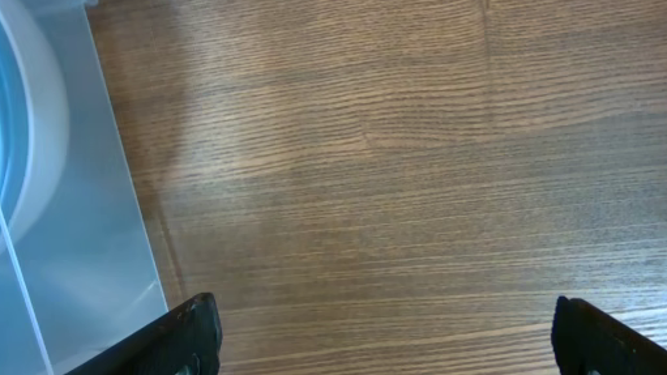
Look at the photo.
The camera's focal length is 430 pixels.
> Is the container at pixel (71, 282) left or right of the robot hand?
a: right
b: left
b: left
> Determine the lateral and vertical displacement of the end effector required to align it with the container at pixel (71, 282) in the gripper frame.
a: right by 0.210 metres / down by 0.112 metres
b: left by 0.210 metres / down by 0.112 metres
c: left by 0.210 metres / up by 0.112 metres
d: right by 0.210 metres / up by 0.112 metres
b: left by 0.210 metres / down by 0.112 metres
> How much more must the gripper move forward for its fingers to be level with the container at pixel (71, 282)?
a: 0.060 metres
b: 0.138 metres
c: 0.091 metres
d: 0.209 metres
b: 0.138 metres
